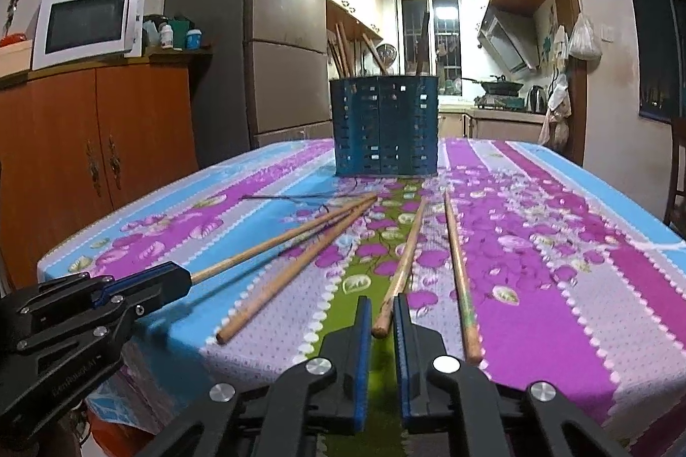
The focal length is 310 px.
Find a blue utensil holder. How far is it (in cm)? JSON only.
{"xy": [385, 119], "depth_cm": 38.6}
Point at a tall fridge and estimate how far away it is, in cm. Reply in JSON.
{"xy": [255, 2], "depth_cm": 80.9}
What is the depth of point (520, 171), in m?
0.453
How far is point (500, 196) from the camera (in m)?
0.339
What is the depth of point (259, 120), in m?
0.988
